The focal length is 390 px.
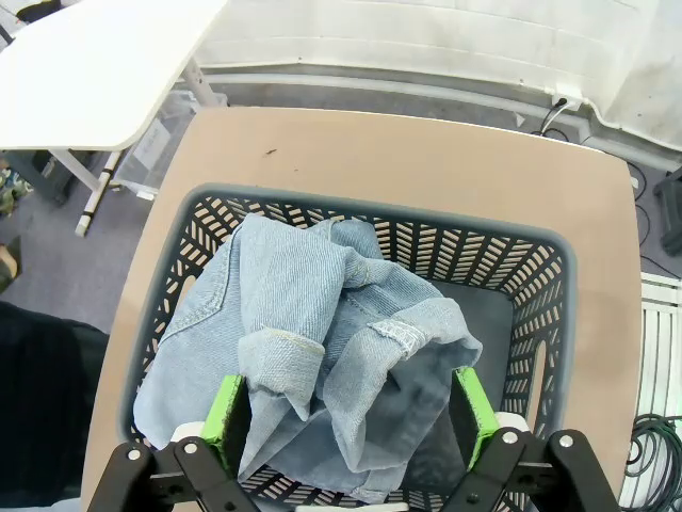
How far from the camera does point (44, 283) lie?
1544mm

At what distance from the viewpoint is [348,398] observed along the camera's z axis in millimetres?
138

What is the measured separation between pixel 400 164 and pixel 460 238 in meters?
0.17

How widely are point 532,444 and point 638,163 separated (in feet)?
5.88

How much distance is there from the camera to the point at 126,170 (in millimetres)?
1511

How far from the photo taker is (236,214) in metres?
0.33

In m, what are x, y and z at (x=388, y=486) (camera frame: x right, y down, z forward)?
(0.034, 0.160, 0.235)

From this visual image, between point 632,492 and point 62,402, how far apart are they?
82.8 cm

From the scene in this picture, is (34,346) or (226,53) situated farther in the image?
(226,53)

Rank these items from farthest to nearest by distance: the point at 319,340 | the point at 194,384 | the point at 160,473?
1. the point at 194,384
2. the point at 319,340
3. the point at 160,473

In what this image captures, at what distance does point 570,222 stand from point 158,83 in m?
0.65

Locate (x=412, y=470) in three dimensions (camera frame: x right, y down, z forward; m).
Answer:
(0.067, 0.195, 0.311)

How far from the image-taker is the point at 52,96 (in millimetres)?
645

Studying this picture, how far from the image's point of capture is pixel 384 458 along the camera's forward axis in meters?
0.23

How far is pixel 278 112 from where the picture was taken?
0.48 m

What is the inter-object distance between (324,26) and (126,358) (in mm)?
1496

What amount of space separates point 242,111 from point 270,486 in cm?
45.0

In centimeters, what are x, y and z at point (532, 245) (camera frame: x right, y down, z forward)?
(14.0, -0.8, 25.7)

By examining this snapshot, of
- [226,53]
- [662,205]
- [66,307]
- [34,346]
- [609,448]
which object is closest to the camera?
[609,448]

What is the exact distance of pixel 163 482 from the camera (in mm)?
87

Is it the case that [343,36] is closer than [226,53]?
Yes

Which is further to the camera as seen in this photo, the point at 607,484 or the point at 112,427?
the point at 112,427

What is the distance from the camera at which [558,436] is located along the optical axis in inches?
3.49
